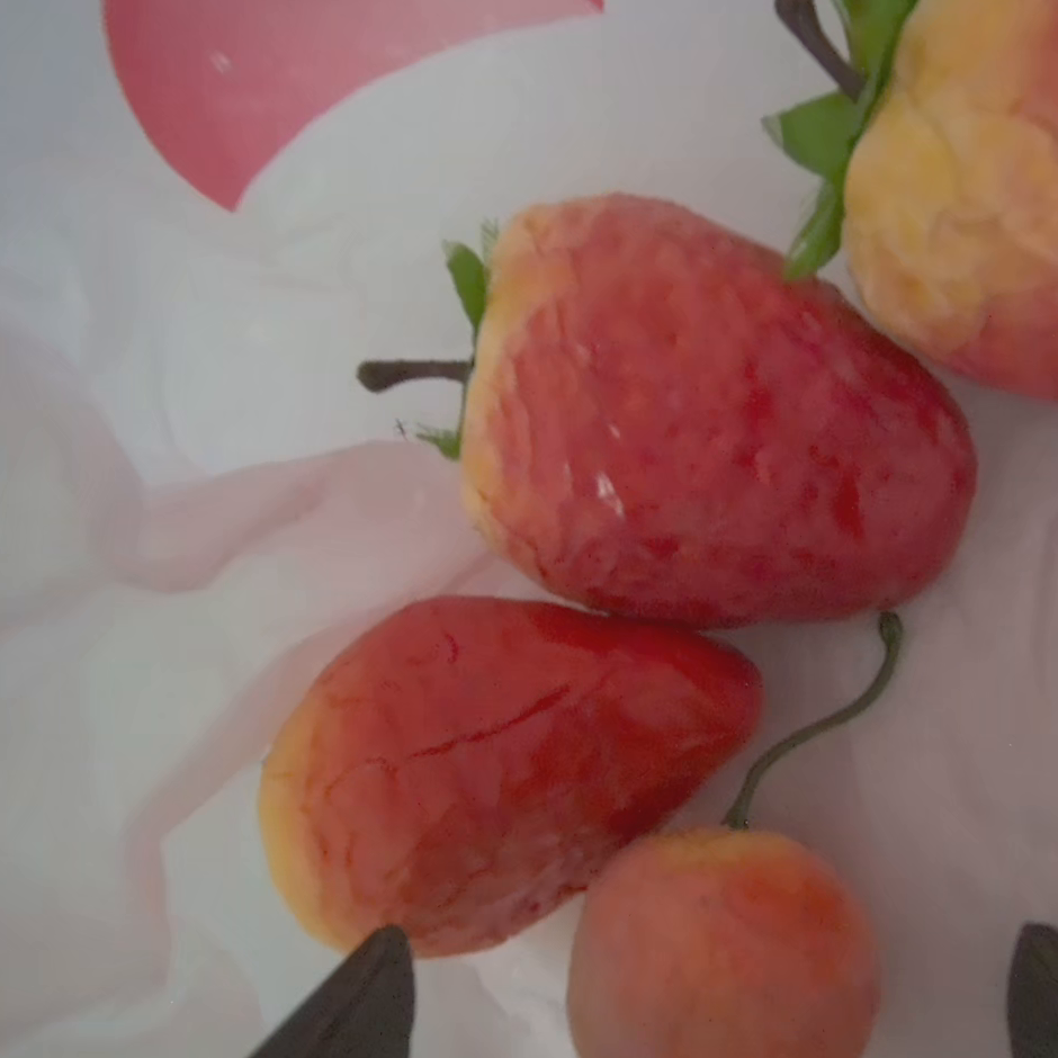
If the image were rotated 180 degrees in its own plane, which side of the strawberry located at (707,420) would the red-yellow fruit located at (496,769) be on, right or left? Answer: Right.
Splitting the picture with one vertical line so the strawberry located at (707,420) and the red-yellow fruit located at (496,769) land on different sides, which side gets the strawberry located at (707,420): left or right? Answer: Right.
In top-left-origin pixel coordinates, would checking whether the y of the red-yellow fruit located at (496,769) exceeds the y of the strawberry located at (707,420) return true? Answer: Yes.
